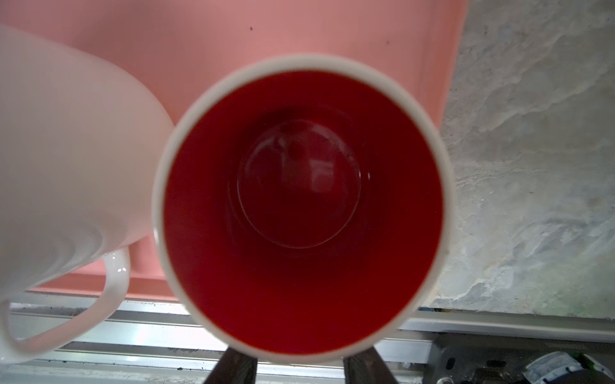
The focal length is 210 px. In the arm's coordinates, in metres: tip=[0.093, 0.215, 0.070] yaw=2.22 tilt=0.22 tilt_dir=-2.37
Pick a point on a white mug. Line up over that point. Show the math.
White mug: pixel (86, 127)
Spot straight below the gripper: (296, 259)
Error right in the image ≈ -0.071 m
Error up in the image ≈ 0.079 m
Image right, in the arm's axes = (cos(yaw), sin(yaw)) = (cos(2.22), sin(2.22)) = (-0.605, 0.797)
Image up, in the arm's axes = (-sin(yaw), cos(yaw)) = (-0.797, -0.605)
Move = error right * image right + error up * image up = -0.071 * (-0.605, 0.797) + 0.079 * (-0.797, -0.605) = (-0.020, -0.104) m
Target = tip + move = (0.093, 0.215) + (-0.020, -0.104) = (0.073, 0.111) m
Length of the move = sqrt((-0.020)^2 + (-0.104)^2) = 0.106 m
Lined up before moving (within 0.02 m)? 0.106 >= 0.02, so no
